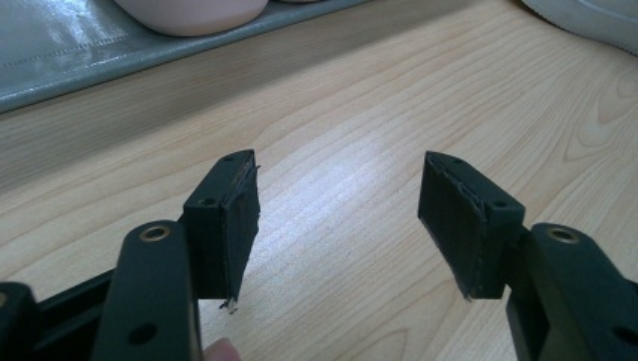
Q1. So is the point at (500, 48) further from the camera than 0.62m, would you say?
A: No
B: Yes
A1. A

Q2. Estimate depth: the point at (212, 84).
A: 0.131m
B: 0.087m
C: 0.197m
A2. C

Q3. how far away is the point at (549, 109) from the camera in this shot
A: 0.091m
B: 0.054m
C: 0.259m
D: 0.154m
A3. C

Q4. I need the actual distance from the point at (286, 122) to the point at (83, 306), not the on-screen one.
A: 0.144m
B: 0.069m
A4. A

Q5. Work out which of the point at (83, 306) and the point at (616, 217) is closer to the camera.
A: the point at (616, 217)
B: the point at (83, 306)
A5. B

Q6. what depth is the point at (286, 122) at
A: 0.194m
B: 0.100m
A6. A

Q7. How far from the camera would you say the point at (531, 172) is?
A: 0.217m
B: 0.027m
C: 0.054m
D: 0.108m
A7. A

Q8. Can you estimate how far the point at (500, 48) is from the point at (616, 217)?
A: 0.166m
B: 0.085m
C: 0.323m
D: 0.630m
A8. A

